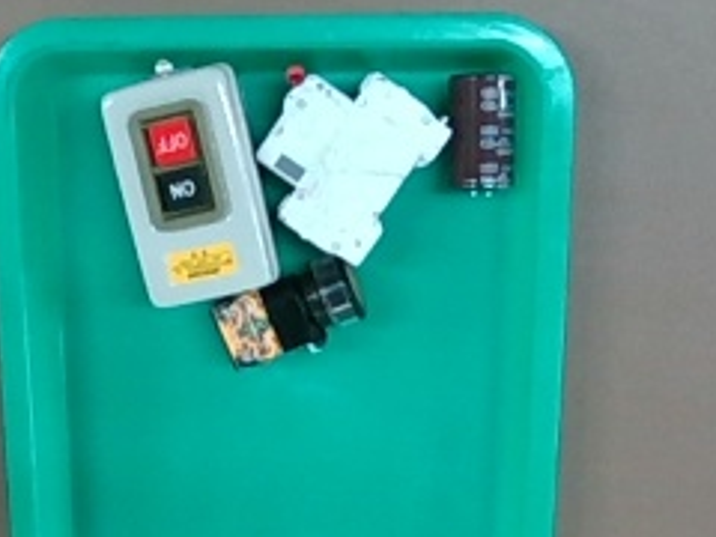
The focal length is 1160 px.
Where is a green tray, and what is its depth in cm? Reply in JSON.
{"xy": [311, 526], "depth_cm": 58.9}
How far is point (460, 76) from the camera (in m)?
0.515
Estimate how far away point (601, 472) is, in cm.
57.5
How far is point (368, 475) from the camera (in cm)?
58.1
